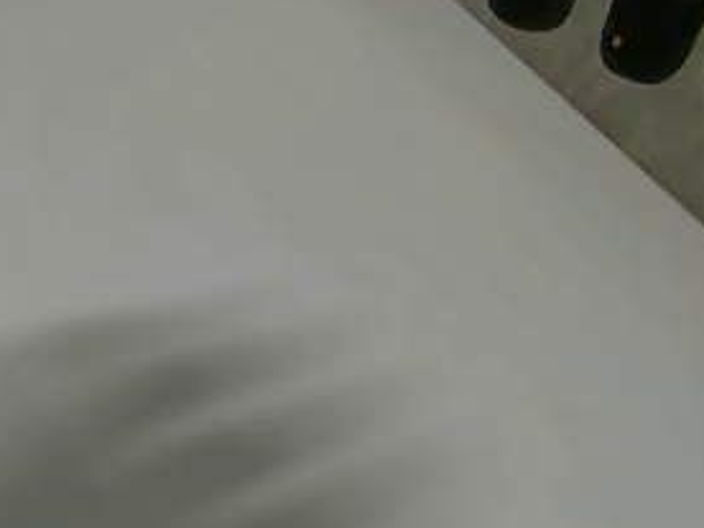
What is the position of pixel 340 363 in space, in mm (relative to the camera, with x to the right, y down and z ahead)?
(-4, 30, 305)

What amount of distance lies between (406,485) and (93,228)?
0.114 m

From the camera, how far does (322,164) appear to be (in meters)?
0.401

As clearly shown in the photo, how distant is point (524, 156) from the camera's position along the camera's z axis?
0.561 metres

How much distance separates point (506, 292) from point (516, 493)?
0.119m

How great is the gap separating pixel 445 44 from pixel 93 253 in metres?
0.410

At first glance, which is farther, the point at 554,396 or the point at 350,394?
the point at 554,396

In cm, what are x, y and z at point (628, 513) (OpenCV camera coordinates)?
(8.9, 8.1, 33.6)

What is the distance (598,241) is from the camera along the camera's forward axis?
1.715 feet

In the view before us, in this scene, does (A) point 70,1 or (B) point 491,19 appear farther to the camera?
(B) point 491,19

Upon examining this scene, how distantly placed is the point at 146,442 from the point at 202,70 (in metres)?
0.210

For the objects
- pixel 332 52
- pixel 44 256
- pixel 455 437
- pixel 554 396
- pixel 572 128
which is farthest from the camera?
pixel 572 128

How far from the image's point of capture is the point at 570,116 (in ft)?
2.251

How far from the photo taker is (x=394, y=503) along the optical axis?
0.888 feet

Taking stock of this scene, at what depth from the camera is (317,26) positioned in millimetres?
523

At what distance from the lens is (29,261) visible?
25.5cm

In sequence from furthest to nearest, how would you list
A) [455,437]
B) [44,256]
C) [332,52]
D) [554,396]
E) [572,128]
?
[572,128] > [332,52] > [554,396] > [455,437] > [44,256]

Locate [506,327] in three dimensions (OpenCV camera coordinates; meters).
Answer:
(0.057, 0.024, 0.387)

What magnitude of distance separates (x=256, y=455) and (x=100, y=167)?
4.35 inches

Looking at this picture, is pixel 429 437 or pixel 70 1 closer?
pixel 429 437

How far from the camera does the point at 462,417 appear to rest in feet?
1.056

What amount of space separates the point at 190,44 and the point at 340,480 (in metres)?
0.220

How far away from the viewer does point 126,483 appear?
22.0 cm
